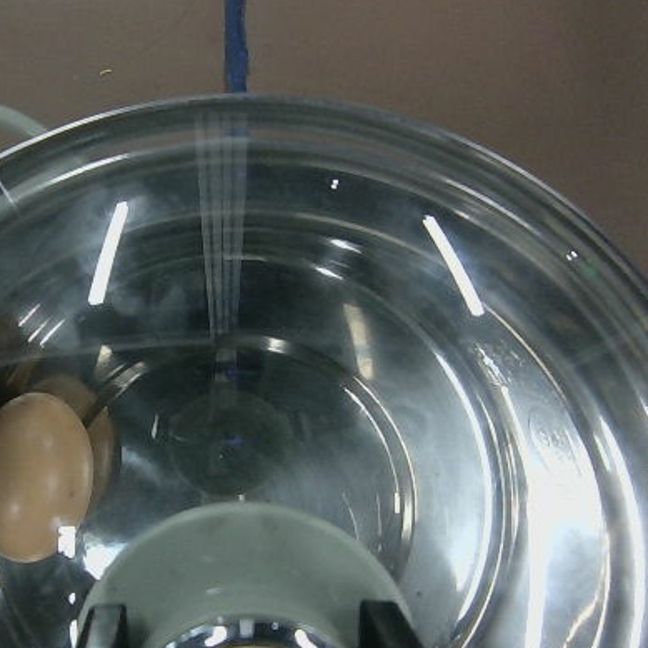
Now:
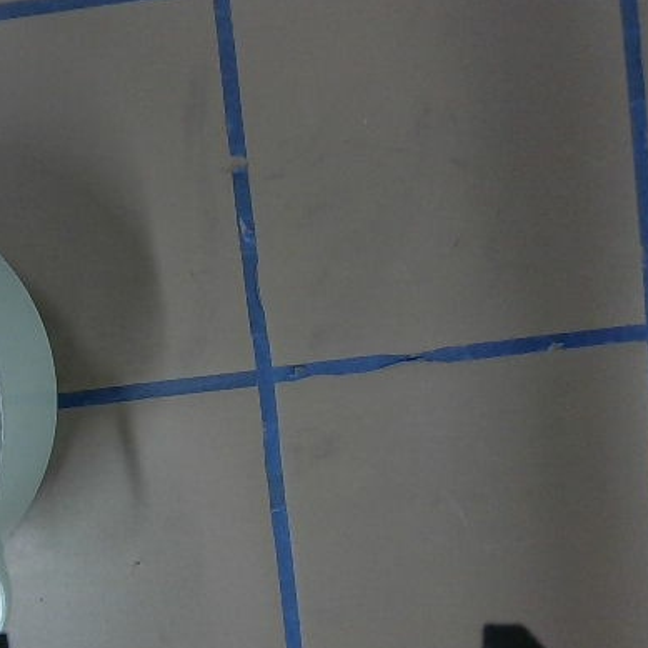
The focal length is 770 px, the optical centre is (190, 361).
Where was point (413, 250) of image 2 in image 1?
out of view
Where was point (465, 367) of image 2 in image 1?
out of view
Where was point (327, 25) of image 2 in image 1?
out of view
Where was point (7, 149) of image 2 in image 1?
[494, 148]
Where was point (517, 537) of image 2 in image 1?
out of view
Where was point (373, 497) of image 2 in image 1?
out of view
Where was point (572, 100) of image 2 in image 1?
out of view
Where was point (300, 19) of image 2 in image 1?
out of view
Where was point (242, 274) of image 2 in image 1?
out of view
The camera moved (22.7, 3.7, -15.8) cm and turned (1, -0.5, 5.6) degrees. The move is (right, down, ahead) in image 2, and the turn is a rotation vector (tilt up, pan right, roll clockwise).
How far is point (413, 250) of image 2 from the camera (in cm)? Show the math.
In image 1: out of view, so can't triangulate
Depth by eye ~ 46.3 cm
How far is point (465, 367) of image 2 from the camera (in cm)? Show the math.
In image 1: out of view, so can't triangulate
Depth by eye ~ 46.8 cm
